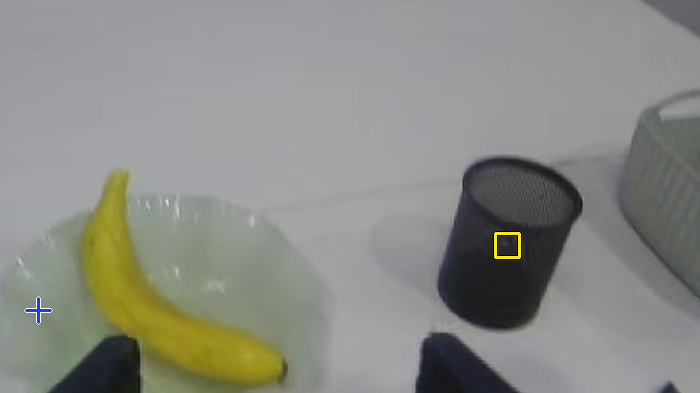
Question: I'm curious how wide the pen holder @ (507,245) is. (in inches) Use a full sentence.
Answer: A grasp on the pen holder @ (507,245) requires a jaw opening of about 3.0in.

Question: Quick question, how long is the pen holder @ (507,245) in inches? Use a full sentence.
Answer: The estimated length of the pen holder @ (507,245) is 5.1in.

